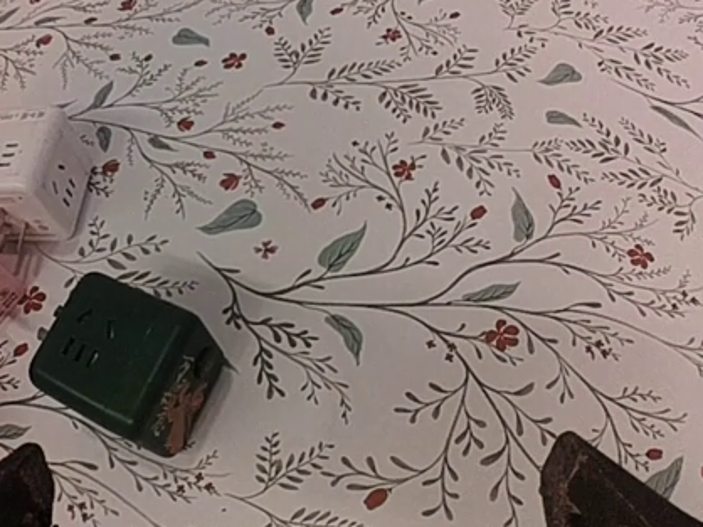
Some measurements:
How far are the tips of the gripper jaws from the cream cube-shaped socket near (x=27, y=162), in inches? 9.2
